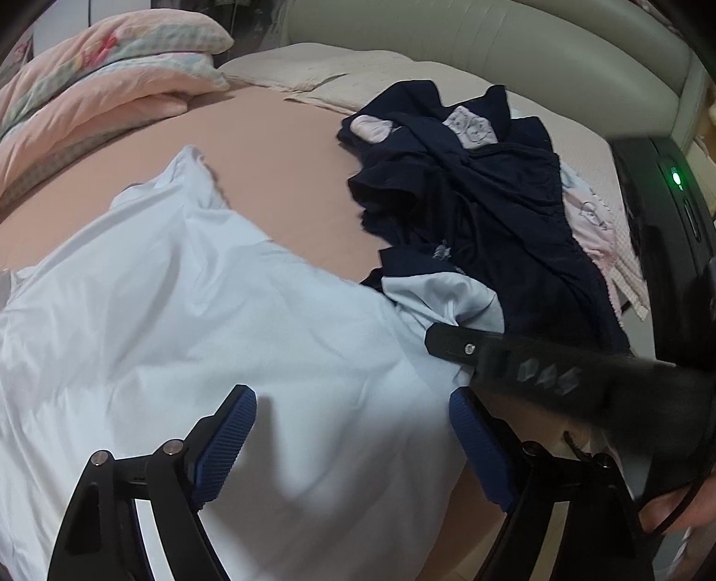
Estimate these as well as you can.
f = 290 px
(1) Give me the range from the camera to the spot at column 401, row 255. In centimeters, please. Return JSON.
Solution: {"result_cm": 18.0}
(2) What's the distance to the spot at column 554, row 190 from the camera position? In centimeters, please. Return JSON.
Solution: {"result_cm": 24.2}
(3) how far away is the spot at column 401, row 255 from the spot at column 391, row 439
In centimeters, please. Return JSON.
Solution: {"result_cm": 11.0}
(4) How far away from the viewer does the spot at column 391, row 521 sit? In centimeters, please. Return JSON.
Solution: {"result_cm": 9.8}
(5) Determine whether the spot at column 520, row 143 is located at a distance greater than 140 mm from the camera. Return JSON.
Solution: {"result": true}
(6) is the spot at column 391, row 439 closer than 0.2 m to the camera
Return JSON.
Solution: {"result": true}
